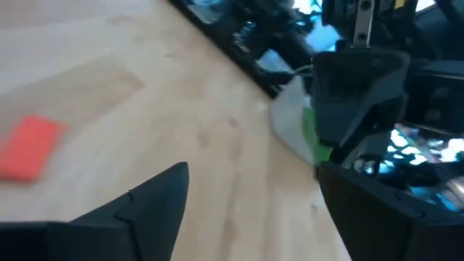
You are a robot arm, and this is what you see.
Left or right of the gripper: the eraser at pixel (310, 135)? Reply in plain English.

In this image, the eraser at pixel (310, 135) sits on the gripper's right.

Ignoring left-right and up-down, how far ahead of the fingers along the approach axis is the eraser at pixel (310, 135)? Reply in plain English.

Moving straight along its axis, the tool tip reaches the level of the eraser at pixel (310, 135) after 4.1 centimeters.

